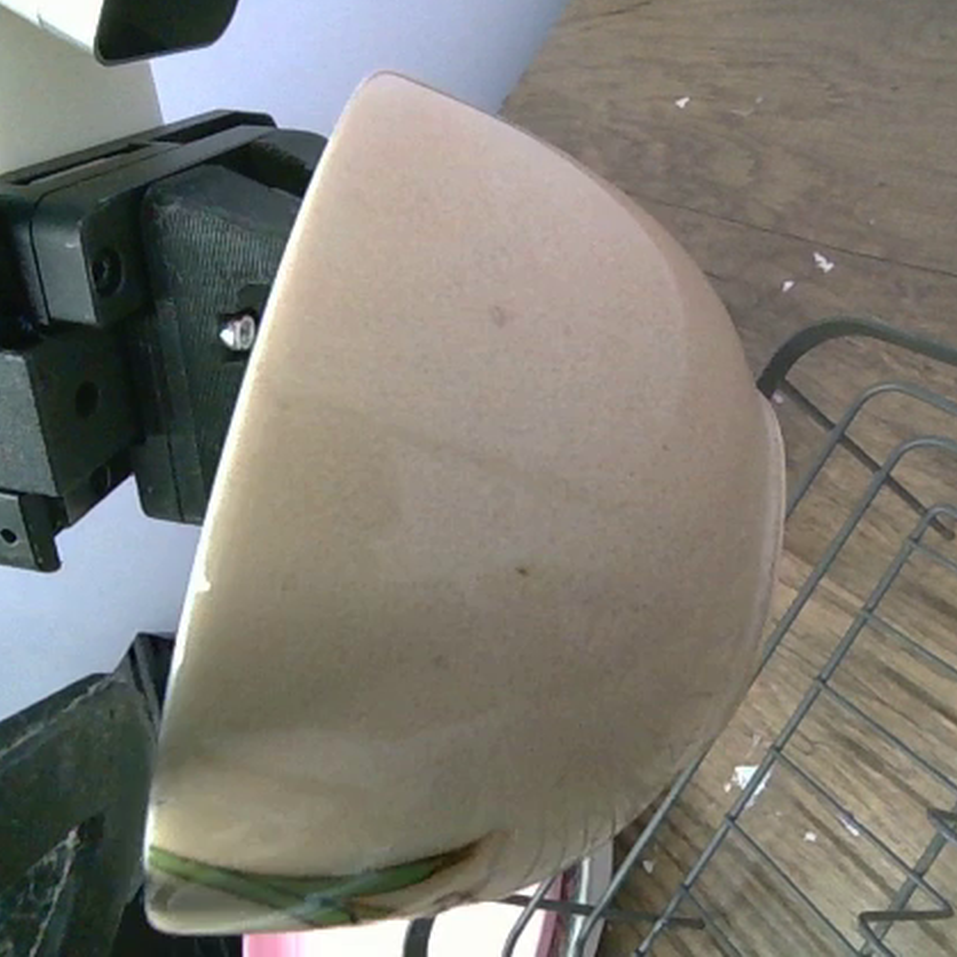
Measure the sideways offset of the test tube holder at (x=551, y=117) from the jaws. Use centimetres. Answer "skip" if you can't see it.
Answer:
skip
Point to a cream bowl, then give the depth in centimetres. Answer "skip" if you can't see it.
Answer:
(x=493, y=546), 8.5 cm
